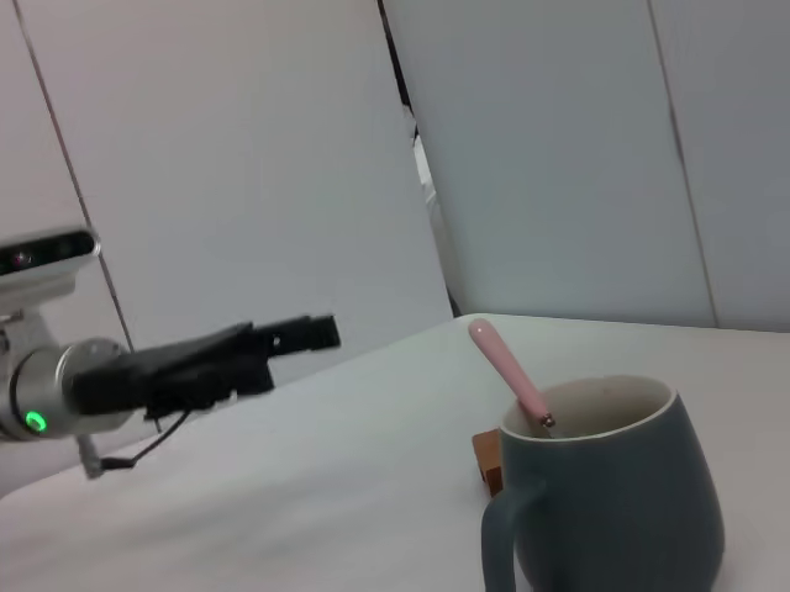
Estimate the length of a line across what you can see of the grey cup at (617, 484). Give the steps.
Physical size ≈ 8.5 cm
Edge pixels: (505, 484), (712, 484)
Size in the image = 712 - 505 = 207 px
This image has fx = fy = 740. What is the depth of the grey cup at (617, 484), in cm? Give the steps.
Distance from the camera = focal length * physical size / size in the image = 740 * 8.5 / 207 = 30.4 cm
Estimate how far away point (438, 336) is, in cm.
96.9
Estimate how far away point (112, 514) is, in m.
0.631
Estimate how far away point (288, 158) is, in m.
0.930
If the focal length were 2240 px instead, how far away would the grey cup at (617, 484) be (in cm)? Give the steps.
Distance from the camera = focal length * physical size / size in the image = 2240 * 8.5 / 207 = 92.0 cm
